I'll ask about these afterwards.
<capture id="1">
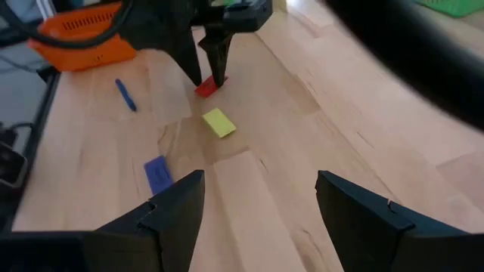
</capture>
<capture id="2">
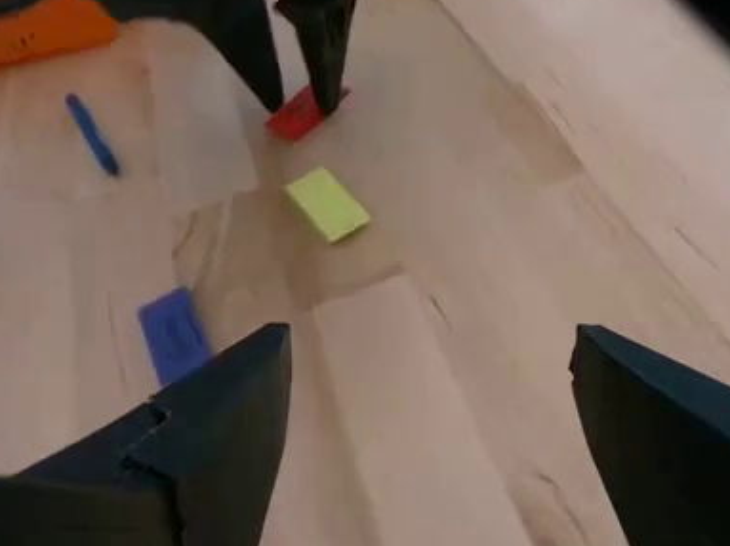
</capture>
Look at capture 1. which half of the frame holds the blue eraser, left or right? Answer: left
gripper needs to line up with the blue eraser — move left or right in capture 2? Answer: left
